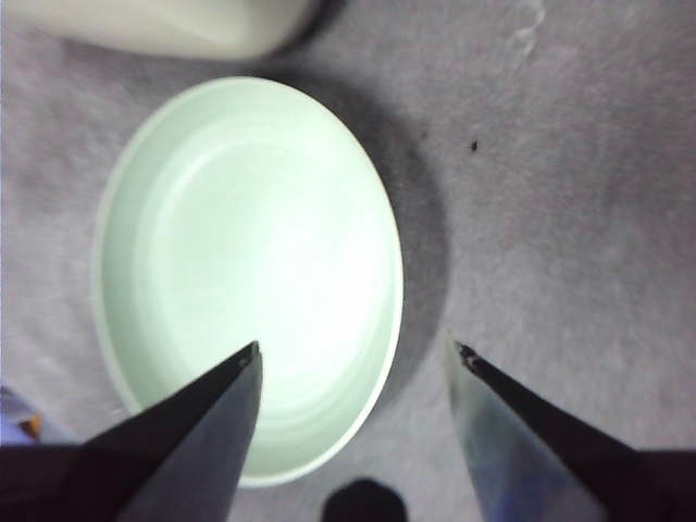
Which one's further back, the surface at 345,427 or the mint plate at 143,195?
The mint plate at 143,195
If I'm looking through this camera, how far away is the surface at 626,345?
18.8 cm
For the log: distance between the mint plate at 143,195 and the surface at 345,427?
17.4 cm
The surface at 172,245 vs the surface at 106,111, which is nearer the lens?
The surface at 172,245
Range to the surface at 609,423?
19.1 cm
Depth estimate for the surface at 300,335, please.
24.7 cm
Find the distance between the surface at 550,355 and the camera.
20.1 cm
